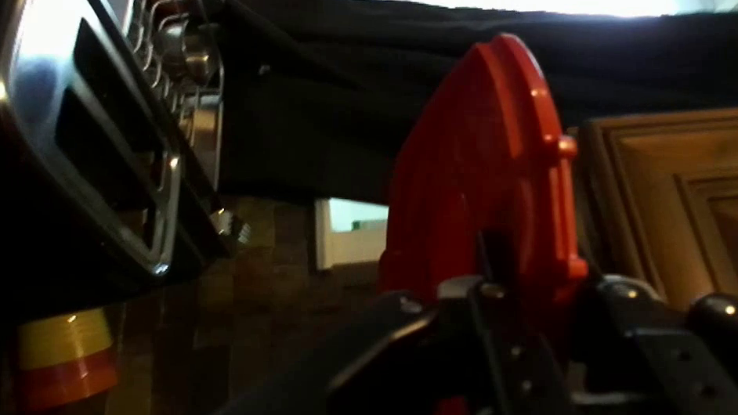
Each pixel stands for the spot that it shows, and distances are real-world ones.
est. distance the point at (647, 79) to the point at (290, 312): 28.3 in
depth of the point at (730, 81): 38.3 in
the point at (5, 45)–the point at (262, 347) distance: 22.3 in
